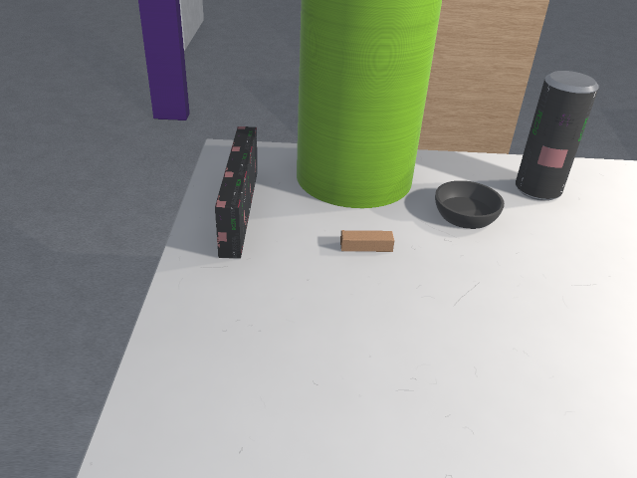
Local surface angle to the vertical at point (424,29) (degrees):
0
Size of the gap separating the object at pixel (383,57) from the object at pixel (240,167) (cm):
4.5
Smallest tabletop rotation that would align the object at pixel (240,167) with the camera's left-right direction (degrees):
89
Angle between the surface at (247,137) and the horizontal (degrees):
1
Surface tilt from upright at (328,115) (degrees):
0
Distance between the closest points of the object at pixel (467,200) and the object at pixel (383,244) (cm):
6.9
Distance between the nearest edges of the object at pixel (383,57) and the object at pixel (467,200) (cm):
3.3
